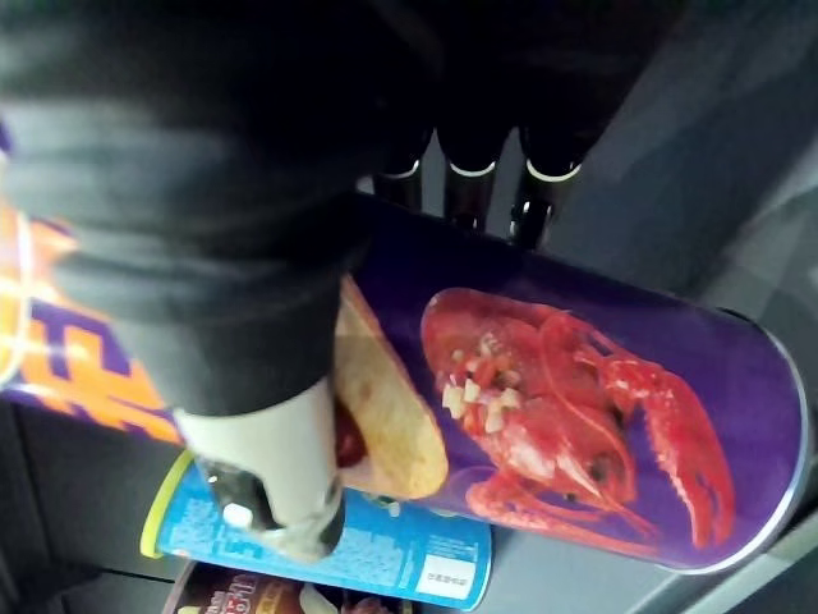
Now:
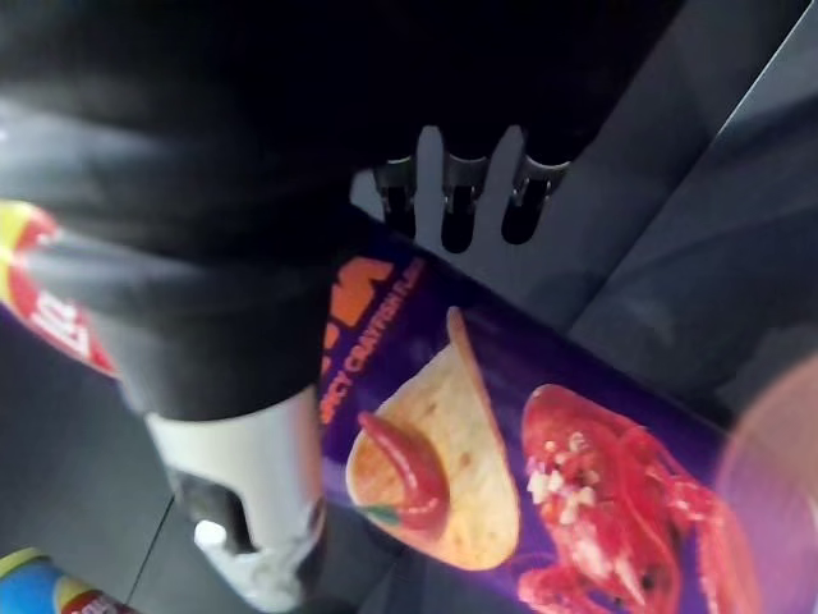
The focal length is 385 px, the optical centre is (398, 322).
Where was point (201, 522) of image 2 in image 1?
on the gripper
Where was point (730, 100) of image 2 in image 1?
out of view
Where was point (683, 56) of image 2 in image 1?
out of view
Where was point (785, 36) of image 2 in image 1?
out of view
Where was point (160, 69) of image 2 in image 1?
on the gripper
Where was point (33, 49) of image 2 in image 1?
on the gripper
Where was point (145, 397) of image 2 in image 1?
on the gripper
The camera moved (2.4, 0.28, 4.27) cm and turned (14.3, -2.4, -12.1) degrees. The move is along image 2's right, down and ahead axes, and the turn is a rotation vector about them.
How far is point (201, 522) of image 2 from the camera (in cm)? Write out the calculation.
In image 1: it moves with the camera, so can't triangulate
Depth by eye ≈ 6.6 cm
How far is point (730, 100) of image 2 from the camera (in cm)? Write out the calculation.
In image 1: out of view, so can't triangulate
Depth by eye ≈ 24.7 cm
